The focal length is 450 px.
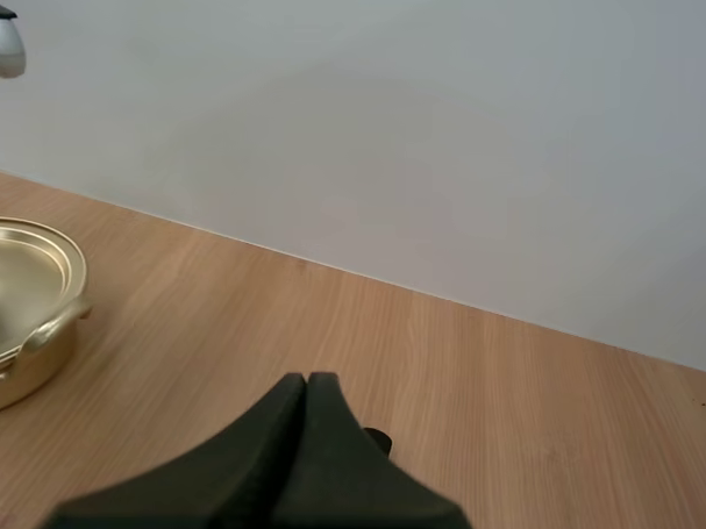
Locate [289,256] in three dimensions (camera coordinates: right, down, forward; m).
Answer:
(-0.074, -0.009, 0.526)

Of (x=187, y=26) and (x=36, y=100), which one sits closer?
(x=187, y=26)

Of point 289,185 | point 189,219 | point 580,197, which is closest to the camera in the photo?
point 580,197

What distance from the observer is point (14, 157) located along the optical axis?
527 millimetres

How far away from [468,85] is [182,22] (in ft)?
0.830

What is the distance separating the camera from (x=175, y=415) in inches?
13.81

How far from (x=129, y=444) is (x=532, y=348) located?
0.390 meters

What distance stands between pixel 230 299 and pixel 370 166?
0.192 m

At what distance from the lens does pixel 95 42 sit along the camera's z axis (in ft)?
1.380

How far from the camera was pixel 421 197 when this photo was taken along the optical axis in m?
0.447

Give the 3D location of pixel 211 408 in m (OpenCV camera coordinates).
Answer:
(-0.113, 0.116, 0.361)

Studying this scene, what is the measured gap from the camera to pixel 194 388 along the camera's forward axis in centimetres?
37.2

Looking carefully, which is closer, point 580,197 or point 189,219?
point 580,197

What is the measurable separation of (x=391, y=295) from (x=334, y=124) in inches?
7.68

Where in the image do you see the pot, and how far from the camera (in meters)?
[33,345], 0.297 meters

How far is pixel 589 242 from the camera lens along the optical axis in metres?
0.438

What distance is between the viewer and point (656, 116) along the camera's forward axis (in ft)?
1.173

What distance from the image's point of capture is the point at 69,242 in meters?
0.377
